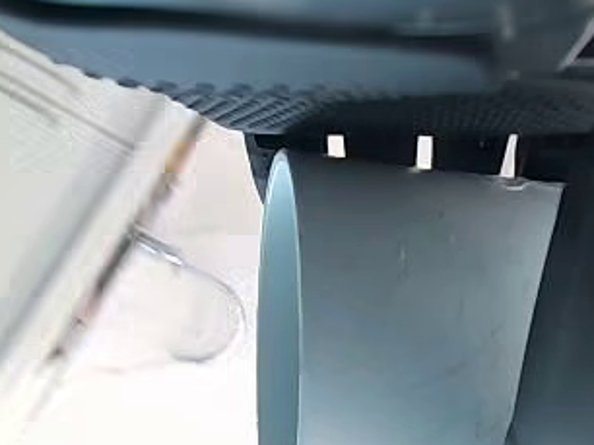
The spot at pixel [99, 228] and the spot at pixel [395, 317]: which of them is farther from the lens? The spot at pixel [99, 228]
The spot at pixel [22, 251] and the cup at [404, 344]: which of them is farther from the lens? The spot at pixel [22, 251]
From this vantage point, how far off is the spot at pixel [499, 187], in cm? 10.0 centimeters
